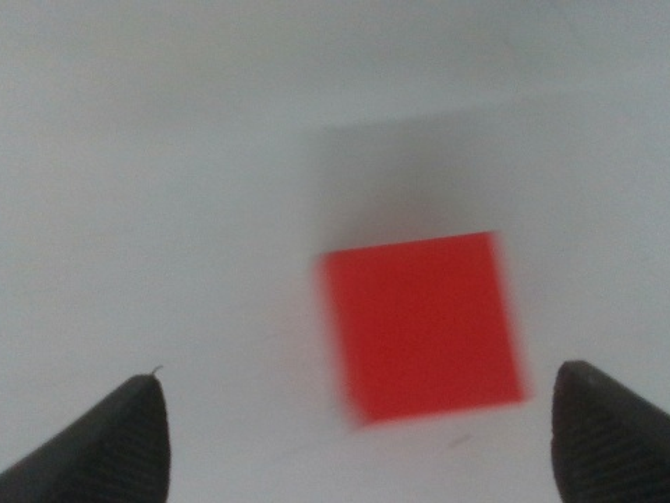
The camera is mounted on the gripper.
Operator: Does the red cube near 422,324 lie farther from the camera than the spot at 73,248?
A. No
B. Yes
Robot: A
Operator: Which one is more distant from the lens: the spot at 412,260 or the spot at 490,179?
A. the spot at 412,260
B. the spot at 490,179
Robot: B
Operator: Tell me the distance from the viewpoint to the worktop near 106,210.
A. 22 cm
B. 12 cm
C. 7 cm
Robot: A
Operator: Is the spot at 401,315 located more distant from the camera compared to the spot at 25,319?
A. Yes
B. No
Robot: B
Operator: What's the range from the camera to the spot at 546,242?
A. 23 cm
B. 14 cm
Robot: A
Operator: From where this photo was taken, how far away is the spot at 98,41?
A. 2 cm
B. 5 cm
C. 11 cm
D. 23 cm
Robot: D
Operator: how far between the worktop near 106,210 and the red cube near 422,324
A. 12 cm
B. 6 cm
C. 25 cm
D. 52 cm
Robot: A
